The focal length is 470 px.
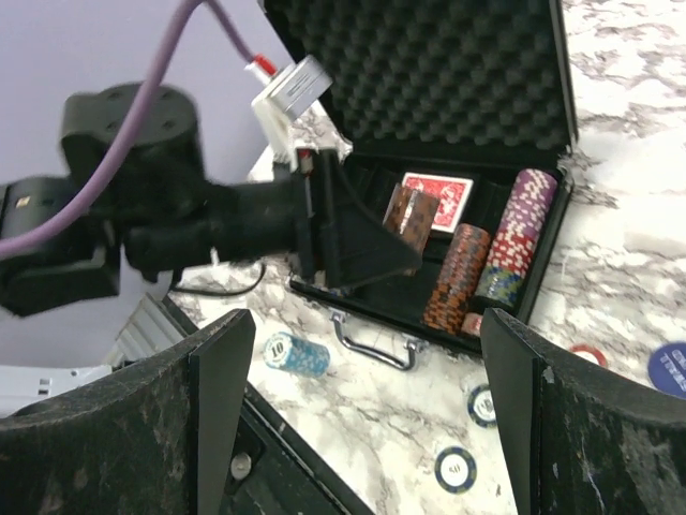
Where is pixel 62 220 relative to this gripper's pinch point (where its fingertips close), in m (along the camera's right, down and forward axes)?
(-0.158, -0.040, 0.113)

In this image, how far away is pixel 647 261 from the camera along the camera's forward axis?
1.286 ft

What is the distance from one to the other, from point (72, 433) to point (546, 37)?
39.7 cm

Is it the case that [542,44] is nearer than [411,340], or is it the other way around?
[542,44]

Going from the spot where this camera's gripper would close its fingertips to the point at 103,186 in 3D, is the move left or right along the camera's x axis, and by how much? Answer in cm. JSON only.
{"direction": "left", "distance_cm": 13.5}

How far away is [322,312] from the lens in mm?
585

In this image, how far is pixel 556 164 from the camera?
0.439 metres

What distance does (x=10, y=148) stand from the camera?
2.042 feet

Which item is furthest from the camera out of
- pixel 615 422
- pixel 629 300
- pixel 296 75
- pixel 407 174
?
pixel 407 174

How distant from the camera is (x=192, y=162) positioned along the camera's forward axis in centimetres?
27.3

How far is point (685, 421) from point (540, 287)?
41.8cm

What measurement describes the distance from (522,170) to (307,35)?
10.58 inches

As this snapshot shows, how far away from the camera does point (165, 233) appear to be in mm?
309

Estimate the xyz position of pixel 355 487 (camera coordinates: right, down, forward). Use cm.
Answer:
(1.3, 23.3, 46.9)

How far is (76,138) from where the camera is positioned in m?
0.247

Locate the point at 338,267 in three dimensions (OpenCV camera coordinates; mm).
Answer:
(-3, 7, 334)

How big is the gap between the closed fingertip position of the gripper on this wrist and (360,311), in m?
0.360

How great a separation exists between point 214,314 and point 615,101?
58.6 cm

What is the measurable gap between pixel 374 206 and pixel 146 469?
520 millimetres

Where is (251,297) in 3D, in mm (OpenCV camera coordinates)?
(-127, 57, 670)

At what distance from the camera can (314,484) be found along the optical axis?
49.8cm

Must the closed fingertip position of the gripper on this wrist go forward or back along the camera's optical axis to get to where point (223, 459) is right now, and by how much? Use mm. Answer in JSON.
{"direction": "back", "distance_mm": 26}

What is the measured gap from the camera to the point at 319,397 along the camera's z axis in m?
0.536

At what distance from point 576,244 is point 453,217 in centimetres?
12.8

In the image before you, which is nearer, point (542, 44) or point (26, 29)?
point (542, 44)

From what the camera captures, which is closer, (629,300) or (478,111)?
(629,300)

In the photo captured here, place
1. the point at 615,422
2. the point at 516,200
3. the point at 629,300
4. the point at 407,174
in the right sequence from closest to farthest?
the point at 615,422 → the point at 629,300 → the point at 516,200 → the point at 407,174
